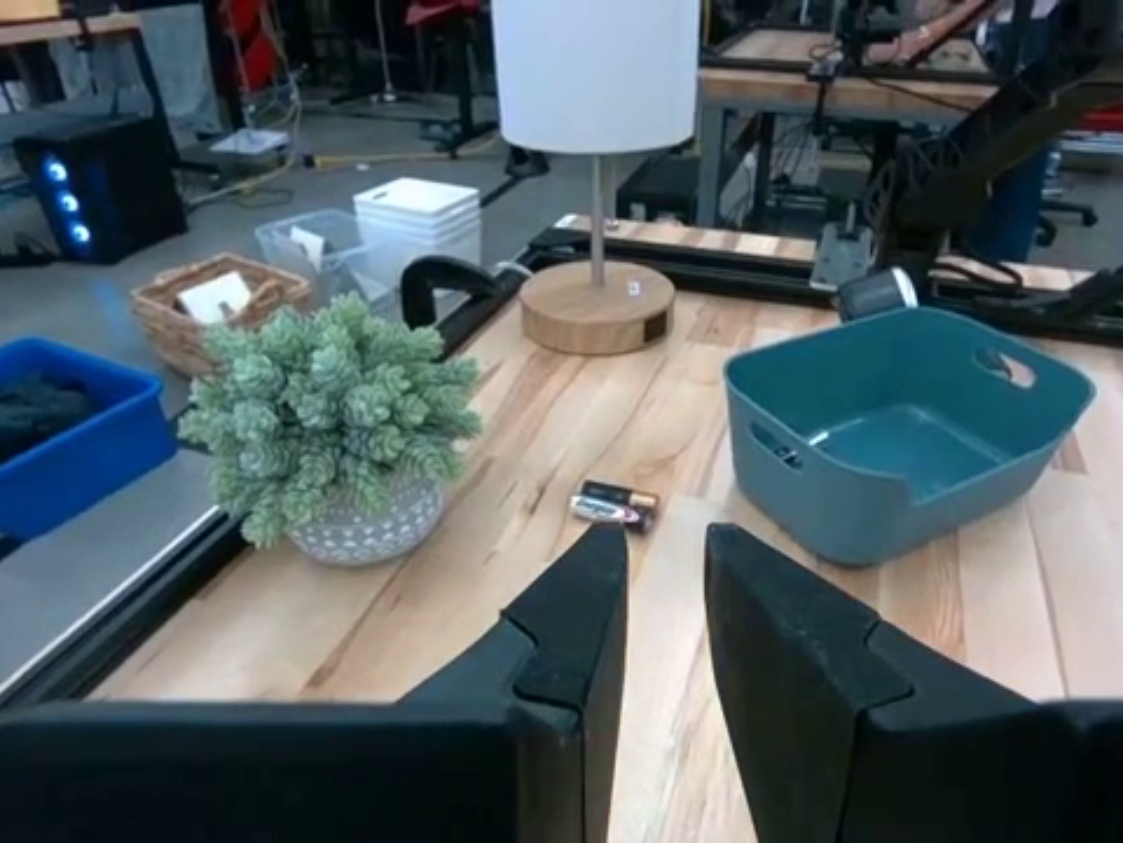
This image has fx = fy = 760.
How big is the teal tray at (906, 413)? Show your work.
Real span ~ 21.9 cm
Opposite edges: (737, 479), (1085, 379)
Apparent span = sqrt((1085 - 737)**2 + (479 - 379)**2) = 362 px
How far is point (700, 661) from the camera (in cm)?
37.8
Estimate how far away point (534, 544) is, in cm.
45.0
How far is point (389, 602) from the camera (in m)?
0.410
